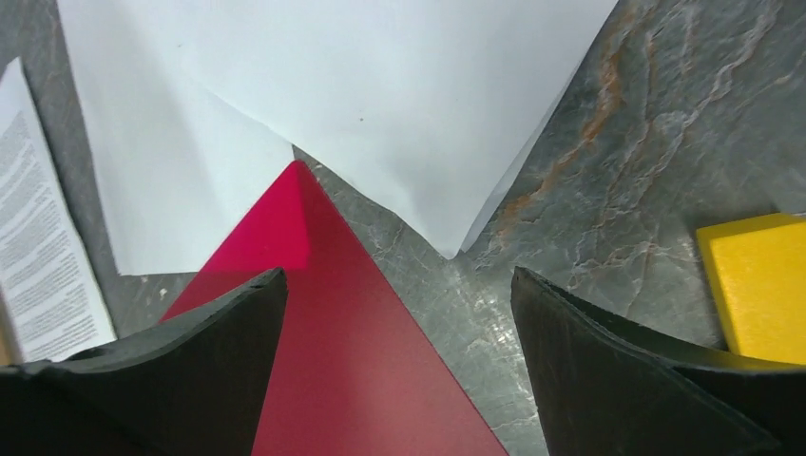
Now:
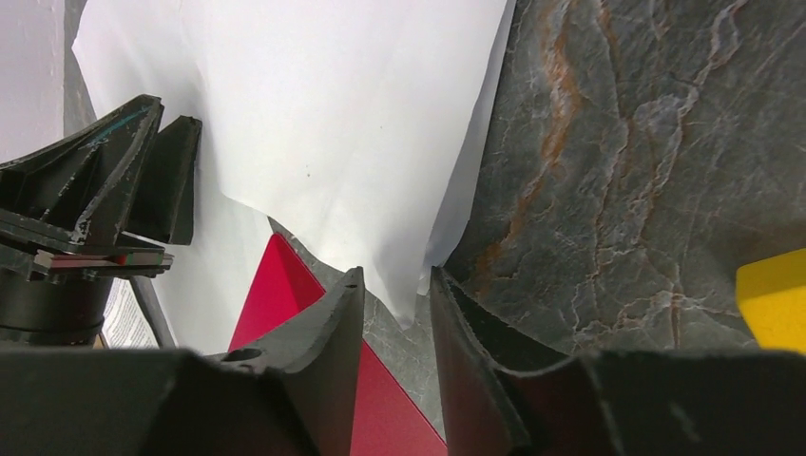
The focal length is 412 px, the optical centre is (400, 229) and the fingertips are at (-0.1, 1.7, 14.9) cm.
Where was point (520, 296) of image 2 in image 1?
[536, 237]
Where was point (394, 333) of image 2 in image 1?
[411, 261]
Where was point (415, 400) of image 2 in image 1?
[417, 318]
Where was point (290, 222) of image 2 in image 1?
[323, 155]
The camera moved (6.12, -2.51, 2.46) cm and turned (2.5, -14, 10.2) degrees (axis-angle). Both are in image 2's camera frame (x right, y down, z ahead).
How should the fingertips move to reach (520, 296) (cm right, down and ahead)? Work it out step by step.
In image 1: (536, 237)
Lens distortion: small
With the camera's turn undone = (536, 237) rotated by (-2.5, 14, -10.2) degrees = (661, 220)
Disparity in x = 661 - 520 = 141 px
Pixels from centre = 661 - 400 = 261 px
Depth = (focal length * move right - pixels from centre * move ahead) / disparity = (412 * 6.12 - 261 * 2.46) / 141 = (2521.44 - 642.06) / 141 = 1879.38 / 141 = 13.3 cm
Right of the camera = (x - centre x) * depth / focal length = (520 - 400) * 13.3 / 412 = 3.9 cm
Down from the camera = (y - centre y) * depth / focal length = (296 - 229) * 13.3 / 412 = 2.2 cm
From the fingertips = (right, down, depth) - fingertips = (3.9, 2.2, 13.3) - (-0.1, 1.7, 14.9) = (4.0, 0.5, -1.6) cm
Is that point where the fingertips would close? maybe
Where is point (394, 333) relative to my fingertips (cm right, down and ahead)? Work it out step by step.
In image 1: (411, 261)
Lens distortion: small
With the camera's turn undone = (411, 261) rotated by (-2.5, 14, -10.2) degrees = (522, 269)
Disparity in x = 522 - 394 = 128 px
Pixels from centre = 522 - 400 = 122 px
Depth = (focal length * move right - pixels from centre * move ahead) / disparity = (412 * 6.12 - 122 * 2.46) / 128 = (2521.44 - 300.12) / 128 = 2221.32 / 128 = 17.4 cm
Right of the camera = (x - centre x) * depth / focal length = (394 - 400) * 17.4 / 412 = -0.3 cm
Down from the camera = (y - centre y) * depth / focal length = (333 - 229) * 17.4 / 412 = 4.4 cm
From the fingertips = (right, down, depth) - fingertips = (-0.3, 4.4, 17.4) - (-0.1, 1.7, 14.9) = (-0.2, 2.7, 2.5) cm
Is that point where the fingertips would close? no
